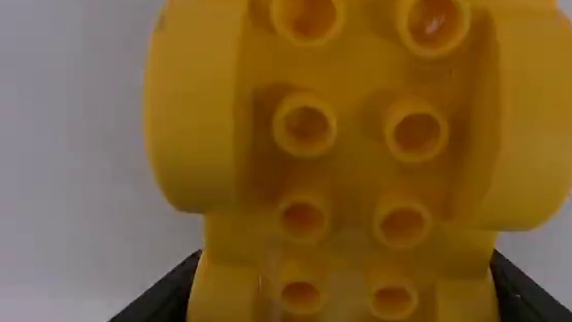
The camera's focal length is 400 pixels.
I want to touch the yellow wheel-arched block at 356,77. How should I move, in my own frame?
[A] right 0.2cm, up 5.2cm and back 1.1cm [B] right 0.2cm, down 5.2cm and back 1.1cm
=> A
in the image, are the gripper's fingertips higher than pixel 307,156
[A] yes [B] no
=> B
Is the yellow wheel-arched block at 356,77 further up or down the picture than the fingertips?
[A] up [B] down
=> A
